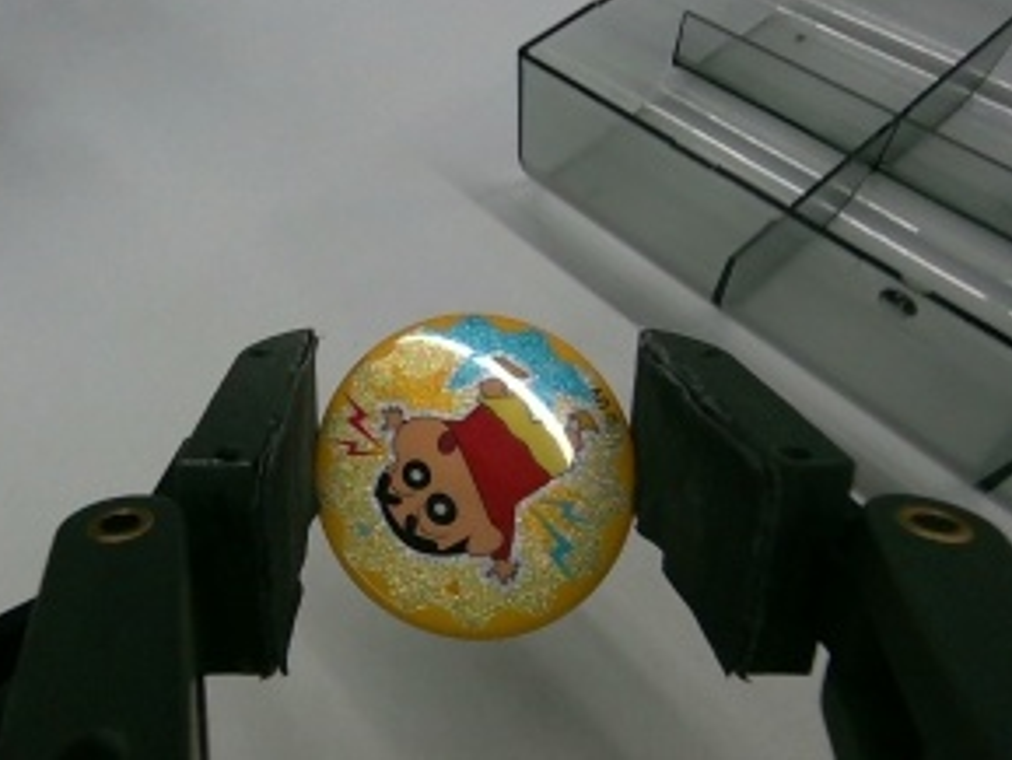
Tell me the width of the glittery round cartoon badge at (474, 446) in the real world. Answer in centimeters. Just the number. 3.8
